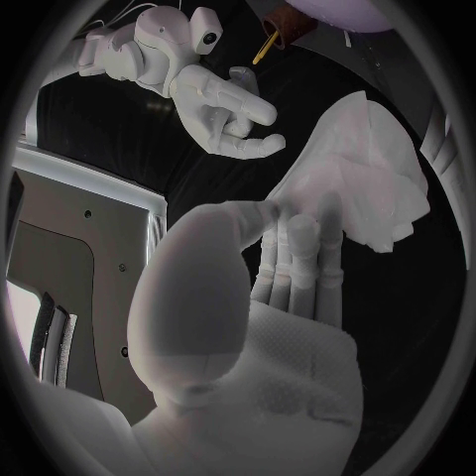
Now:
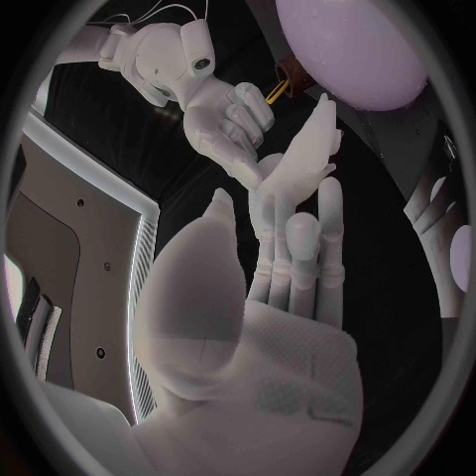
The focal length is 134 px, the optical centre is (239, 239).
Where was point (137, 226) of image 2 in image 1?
[147, 223]
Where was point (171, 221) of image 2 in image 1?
[178, 211]
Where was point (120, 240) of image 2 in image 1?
[132, 240]
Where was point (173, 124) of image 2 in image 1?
[166, 115]
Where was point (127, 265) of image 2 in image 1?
[142, 262]
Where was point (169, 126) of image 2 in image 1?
[163, 117]
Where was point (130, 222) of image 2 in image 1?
[140, 220]
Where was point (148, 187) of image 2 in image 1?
[152, 183]
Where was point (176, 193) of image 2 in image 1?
[180, 182]
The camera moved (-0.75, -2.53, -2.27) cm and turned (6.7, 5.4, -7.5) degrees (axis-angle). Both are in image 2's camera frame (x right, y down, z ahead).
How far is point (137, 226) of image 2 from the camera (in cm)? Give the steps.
Match in image 1: (147, 223)
Lens distortion: too large to triangulate
Estimated depth ≈ 114.6 cm
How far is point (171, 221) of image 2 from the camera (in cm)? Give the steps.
Match in image 1: (178, 211)
Lens distortion: too large to triangulate
Estimated depth ≈ 116.3 cm
